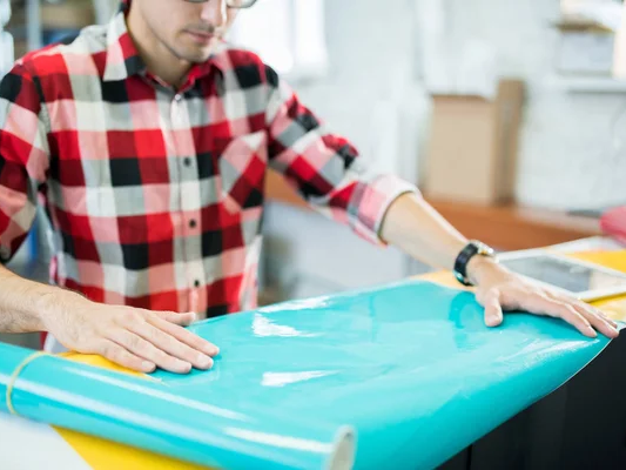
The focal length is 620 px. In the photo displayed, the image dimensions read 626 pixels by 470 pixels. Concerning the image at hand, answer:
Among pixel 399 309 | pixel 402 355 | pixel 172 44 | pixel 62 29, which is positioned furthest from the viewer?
pixel 62 29

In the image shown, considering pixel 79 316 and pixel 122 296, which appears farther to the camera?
pixel 122 296

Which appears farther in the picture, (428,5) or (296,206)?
(296,206)

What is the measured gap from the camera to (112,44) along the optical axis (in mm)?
1209

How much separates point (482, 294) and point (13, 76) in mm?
901

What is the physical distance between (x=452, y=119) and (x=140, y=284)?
1408 mm

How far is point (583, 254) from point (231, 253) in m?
0.76

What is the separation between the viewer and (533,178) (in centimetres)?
229

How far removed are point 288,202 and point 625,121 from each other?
5.00ft

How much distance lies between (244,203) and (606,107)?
1368mm

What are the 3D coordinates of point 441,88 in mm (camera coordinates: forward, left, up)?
(2500, -512, 585)

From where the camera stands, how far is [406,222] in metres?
1.27

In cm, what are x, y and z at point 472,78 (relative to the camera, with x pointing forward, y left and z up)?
(241, -62, 60)

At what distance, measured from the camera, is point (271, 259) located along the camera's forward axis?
359 centimetres

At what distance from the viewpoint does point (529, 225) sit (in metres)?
2.02

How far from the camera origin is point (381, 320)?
93cm

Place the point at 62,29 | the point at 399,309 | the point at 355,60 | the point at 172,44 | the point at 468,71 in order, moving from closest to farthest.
the point at 399,309
the point at 172,44
the point at 468,71
the point at 355,60
the point at 62,29

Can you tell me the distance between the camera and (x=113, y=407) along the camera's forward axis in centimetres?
60

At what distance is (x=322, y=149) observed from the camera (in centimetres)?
138

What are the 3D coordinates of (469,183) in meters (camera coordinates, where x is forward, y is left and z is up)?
(2.28, -0.57, 0.19)

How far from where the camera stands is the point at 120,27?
123cm

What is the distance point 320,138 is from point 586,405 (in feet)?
2.55

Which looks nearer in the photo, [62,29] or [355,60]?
[355,60]
